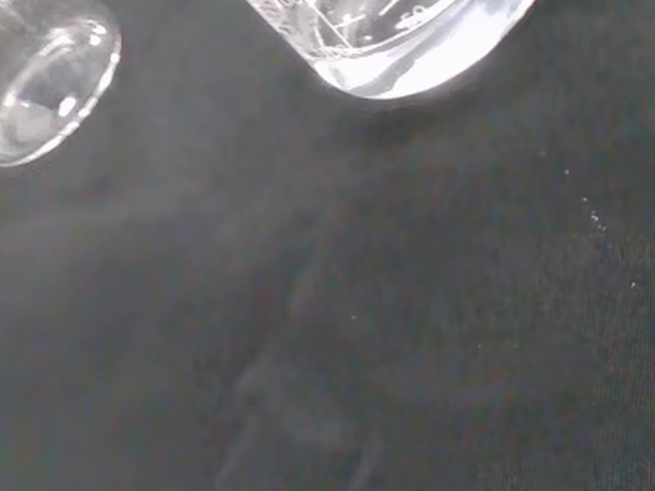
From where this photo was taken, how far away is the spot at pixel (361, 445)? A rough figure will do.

approximately 8 inches

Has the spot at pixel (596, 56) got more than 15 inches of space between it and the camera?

no

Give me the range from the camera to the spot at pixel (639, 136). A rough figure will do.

approximately 8 inches

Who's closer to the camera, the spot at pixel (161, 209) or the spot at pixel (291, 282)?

the spot at pixel (291, 282)

